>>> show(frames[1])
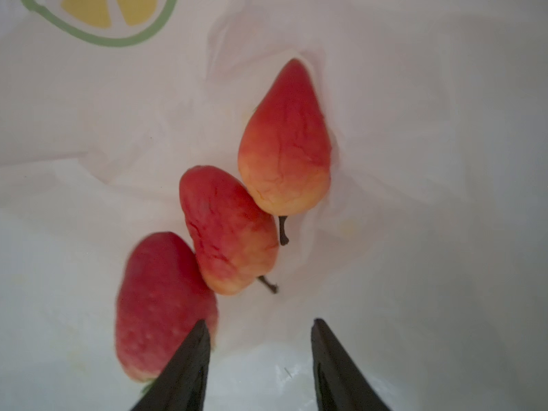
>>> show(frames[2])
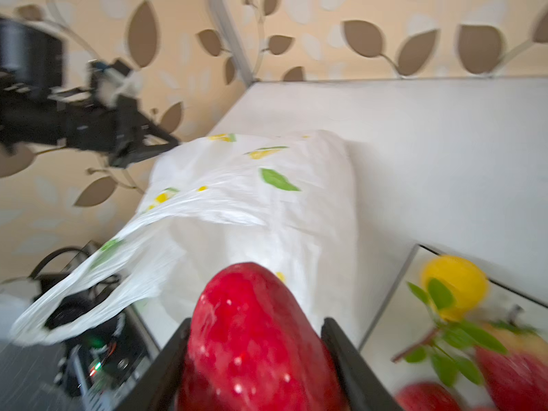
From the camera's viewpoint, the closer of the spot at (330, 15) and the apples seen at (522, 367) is the apples seen at (522, 367).
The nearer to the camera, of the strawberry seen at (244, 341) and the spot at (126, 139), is the strawberry seen at (244, 341).
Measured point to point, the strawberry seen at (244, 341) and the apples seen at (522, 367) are 0.281 m apart.
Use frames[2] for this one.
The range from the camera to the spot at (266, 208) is 0.229 m.
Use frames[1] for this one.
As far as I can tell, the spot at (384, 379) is 0.117 m from the camera.
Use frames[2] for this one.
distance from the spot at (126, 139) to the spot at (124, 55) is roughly 0.392 m
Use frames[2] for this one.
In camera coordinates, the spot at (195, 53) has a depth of 0.674 m.
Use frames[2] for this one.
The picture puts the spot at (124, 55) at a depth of 0.543 m.
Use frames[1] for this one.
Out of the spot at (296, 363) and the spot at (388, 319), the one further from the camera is the spot at (296, 363).
